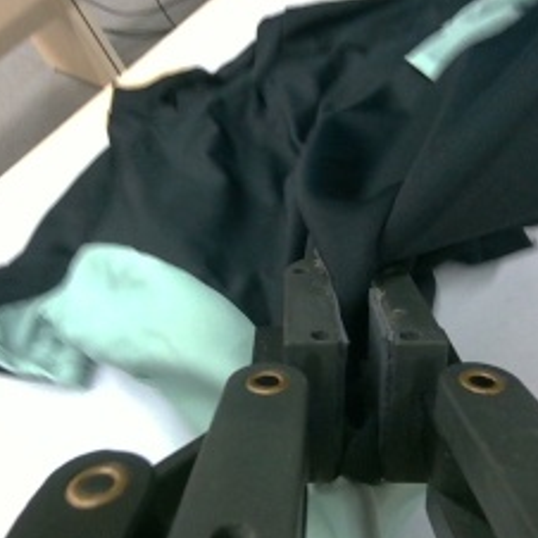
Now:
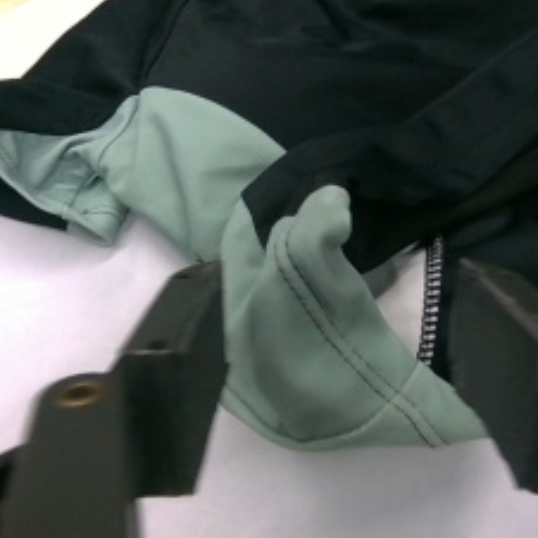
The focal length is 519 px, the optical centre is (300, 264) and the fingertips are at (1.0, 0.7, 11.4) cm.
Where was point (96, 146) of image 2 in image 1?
[51, 305]
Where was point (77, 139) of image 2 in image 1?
[40, 301]
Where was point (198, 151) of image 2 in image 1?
[129, 288]
